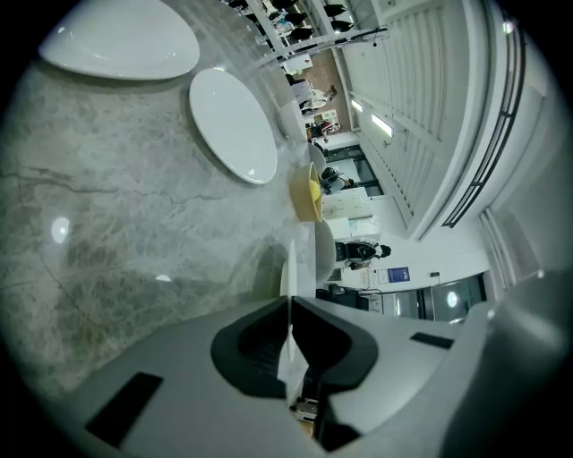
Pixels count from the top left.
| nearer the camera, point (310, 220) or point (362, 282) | point (310, 220) |
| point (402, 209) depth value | 266 cm |
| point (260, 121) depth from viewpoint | 17 cm |
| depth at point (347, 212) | 286 cm |
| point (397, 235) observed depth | 250 cm |
